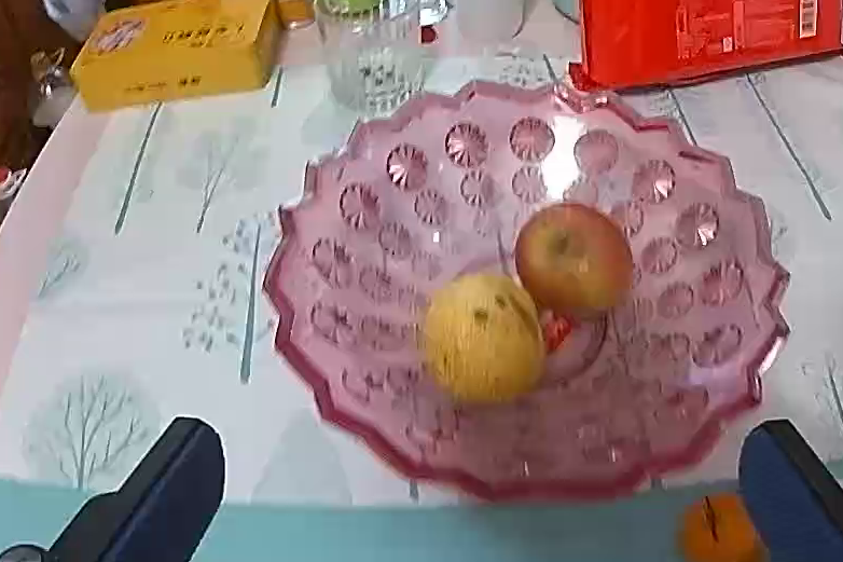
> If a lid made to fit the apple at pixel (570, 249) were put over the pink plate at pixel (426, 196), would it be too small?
Yes
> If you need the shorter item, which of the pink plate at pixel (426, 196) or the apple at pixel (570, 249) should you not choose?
The pink plate
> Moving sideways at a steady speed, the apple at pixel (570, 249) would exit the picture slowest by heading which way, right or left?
Left
